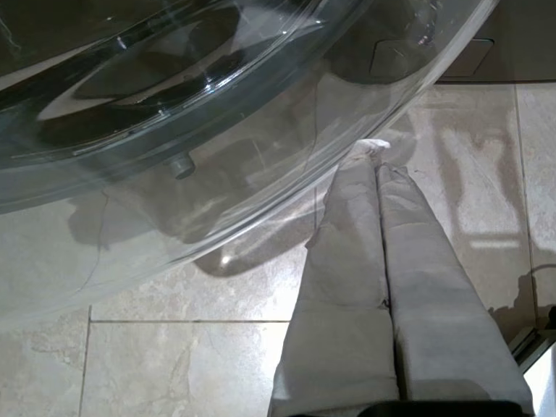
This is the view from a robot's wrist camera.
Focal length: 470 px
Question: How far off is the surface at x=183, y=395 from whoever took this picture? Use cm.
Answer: 71.2 centimetres

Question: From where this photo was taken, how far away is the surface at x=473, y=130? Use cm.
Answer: 75.0 centimetres

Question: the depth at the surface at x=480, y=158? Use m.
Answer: 0.739 metres

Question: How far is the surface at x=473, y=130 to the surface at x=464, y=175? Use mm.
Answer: 80 millimetres

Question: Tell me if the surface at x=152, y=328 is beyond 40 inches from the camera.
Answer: no

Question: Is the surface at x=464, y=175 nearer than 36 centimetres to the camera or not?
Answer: no

